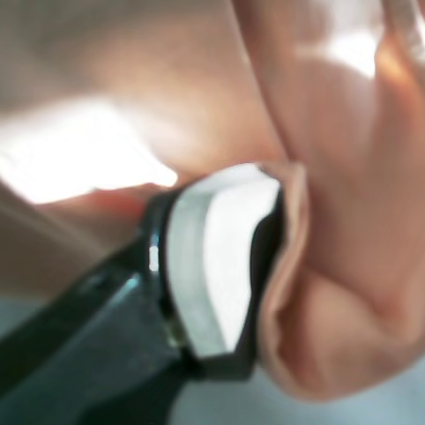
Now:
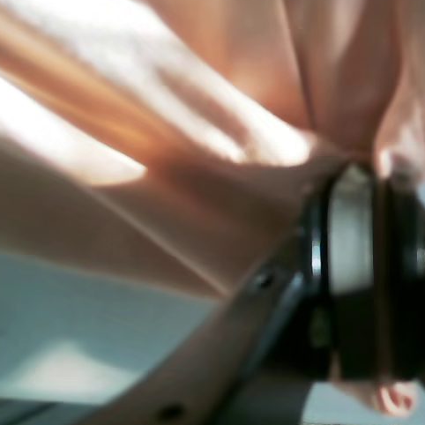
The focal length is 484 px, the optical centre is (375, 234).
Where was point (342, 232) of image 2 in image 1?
moved
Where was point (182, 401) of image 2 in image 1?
on the gripper
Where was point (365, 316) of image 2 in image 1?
moved
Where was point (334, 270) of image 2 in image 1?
moved
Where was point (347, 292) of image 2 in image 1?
moved
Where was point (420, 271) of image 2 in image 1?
on the gripper
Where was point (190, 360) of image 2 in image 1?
on the gripper
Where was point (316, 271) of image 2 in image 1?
on the gripper
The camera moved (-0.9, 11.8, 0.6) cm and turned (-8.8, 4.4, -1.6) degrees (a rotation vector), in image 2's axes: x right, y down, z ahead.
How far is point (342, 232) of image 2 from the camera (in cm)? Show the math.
In image 1: it moved, so can't triangulate
Estimated depth ≈ 9.7 cm
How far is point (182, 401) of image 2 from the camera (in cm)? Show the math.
In image 1: it moves with the camera, so can't triangulate
Estimated depth ≈ 5.9 cm
